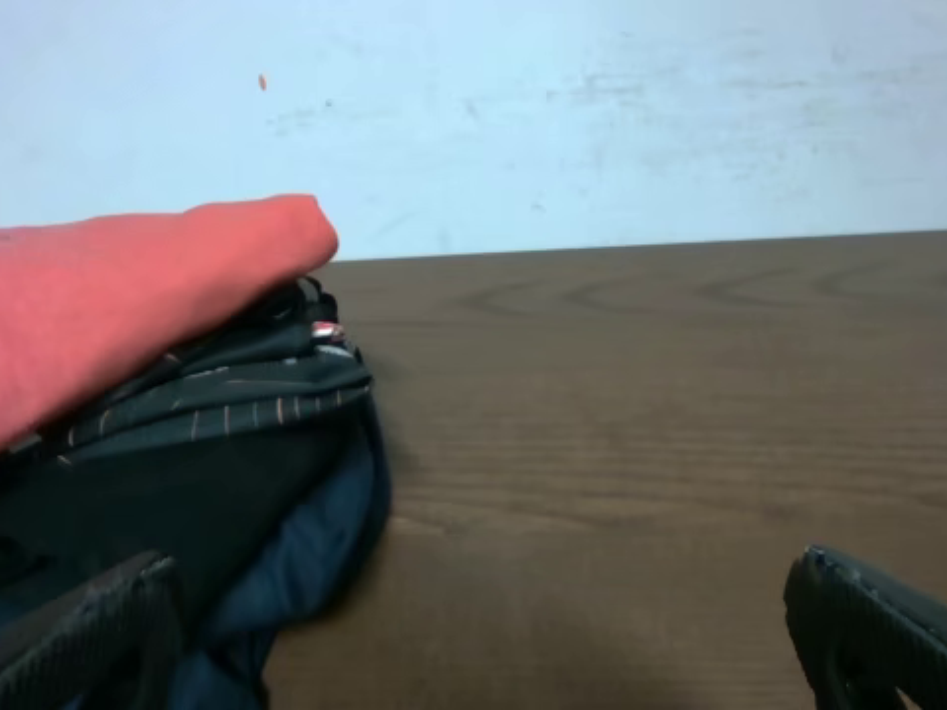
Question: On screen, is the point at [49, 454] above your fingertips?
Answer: yes

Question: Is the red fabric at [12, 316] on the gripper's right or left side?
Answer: left

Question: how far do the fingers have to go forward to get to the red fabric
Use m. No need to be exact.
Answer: 0.13

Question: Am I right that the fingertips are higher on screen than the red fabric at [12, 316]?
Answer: no

